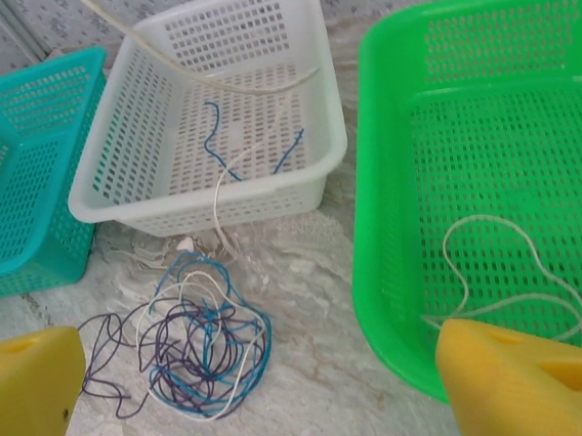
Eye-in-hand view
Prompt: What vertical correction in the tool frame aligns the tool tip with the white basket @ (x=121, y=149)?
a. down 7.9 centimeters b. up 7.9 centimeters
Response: a.

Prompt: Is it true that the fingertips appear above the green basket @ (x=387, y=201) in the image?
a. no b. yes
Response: a.

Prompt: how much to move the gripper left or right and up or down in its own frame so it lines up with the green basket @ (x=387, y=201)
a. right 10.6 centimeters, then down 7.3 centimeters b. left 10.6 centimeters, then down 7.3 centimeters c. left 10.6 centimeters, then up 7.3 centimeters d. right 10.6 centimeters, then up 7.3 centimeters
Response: a.

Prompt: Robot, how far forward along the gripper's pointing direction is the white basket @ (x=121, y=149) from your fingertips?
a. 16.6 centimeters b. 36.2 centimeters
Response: b.

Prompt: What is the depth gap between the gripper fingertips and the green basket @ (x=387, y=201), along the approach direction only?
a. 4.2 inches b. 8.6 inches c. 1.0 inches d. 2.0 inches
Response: b.

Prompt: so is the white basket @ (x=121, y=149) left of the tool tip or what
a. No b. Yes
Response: b.

